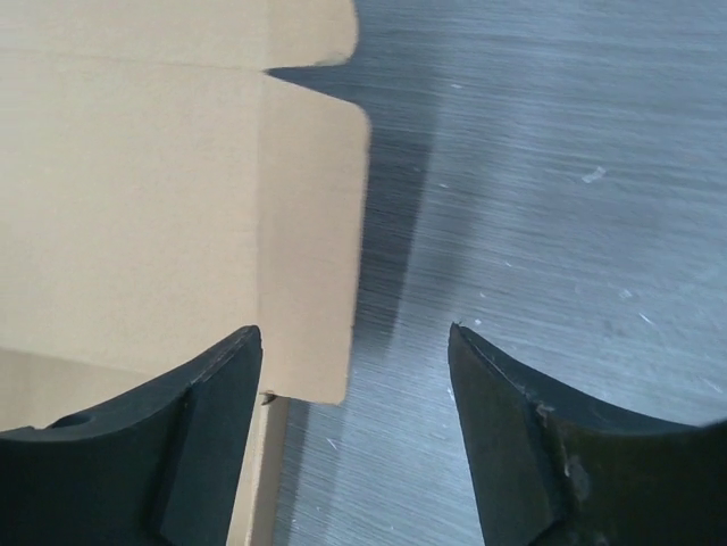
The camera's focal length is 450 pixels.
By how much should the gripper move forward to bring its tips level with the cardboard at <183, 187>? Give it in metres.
0.102 metres
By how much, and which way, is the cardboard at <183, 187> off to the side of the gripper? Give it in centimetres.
Left: 8.8 centimetres
